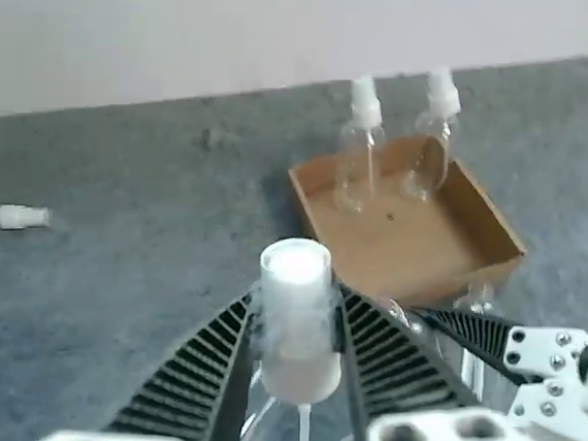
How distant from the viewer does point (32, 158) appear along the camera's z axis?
470 mm

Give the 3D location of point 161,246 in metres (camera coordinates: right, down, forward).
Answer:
(-0.117, 0.023, 0.410)

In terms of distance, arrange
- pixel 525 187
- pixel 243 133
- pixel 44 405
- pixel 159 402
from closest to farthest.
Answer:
pixel 159 402 → pixel 44 405 → pixel 525 187 → pixel 243 133

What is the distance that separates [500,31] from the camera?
547 mm

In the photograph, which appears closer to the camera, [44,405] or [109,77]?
[44,405]

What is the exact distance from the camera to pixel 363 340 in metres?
0.10

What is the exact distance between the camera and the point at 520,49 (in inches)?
22.46

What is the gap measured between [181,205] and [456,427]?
1.263 ft

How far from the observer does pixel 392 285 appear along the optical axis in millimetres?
383

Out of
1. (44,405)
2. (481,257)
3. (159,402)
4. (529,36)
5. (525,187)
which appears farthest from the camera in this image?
(529,36)

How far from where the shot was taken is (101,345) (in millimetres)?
363

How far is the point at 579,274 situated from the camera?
15.22 inches

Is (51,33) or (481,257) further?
(51,33)

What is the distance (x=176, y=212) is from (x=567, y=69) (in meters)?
0.46

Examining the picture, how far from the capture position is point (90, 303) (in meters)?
0.38

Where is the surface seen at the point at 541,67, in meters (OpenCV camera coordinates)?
(0.278, -0.172, 0.529)

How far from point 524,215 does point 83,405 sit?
1.297 feet

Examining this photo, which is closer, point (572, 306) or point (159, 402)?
point (159, 402)

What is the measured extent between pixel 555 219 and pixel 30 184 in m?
0.49

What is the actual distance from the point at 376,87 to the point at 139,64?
0.26m

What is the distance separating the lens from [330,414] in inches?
13.07

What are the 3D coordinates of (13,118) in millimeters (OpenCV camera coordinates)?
(-300, -109, 503)

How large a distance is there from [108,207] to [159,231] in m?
0.06
